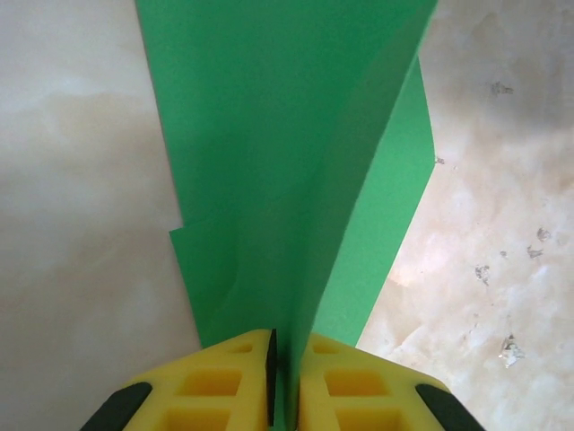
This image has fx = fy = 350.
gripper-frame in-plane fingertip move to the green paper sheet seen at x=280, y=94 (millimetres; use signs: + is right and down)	(-1, -59)
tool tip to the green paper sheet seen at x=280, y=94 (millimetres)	71
